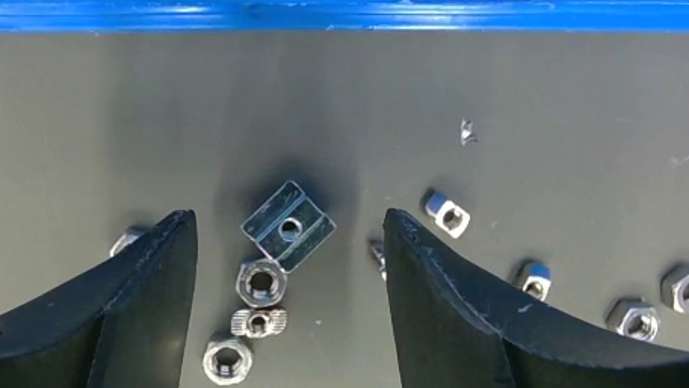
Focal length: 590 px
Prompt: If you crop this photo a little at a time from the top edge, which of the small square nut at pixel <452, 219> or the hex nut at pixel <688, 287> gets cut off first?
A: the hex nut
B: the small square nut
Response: B

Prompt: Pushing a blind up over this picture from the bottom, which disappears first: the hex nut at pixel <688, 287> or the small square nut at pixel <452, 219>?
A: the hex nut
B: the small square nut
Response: A

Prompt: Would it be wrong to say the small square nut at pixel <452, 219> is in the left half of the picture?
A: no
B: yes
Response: B

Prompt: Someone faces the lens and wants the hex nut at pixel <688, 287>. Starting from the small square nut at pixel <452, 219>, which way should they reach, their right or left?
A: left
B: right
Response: A

